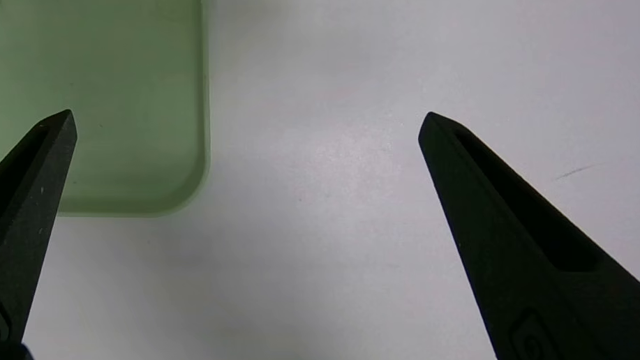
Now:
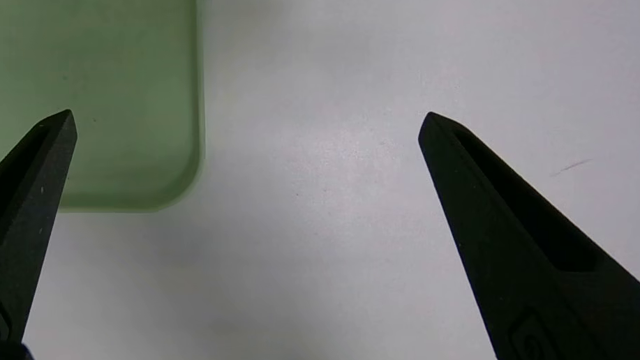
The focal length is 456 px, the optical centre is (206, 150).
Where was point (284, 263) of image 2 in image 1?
[287, 267]
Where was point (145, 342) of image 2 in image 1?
[149, 345]
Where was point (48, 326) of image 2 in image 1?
[51, 328]
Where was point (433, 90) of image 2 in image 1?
[433, 95]
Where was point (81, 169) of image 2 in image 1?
[86, 174]
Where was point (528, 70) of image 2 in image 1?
[529, 77]
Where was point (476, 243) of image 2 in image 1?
on the gripper
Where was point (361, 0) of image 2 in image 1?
[364, 7]
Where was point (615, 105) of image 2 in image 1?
[615, 112]
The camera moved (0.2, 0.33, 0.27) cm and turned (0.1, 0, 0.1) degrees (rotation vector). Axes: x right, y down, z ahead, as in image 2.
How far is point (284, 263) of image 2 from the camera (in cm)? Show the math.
Match in image 1: (287, 267)
Lens distortion: small
Corrected for the turn = (287, 267) rotated by (-0.1, 0, -0.1) degrees = (287, 268)
Disparity in y = 268 − 263 = 5 px, too small to triangulate
Depth by eye ≈ 26.7 cm
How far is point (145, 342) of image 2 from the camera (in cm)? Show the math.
Match in image 1: (149, 345)
Lens distortion: small
Corrected for the turn = (149, 345) rotated by (-0.1, 0, -0.1) degrees = (149, 346)
Disparity in x = 149 − 145 = 4 px, too small to triangulate
Depth by eye ≈ 28.3 cm
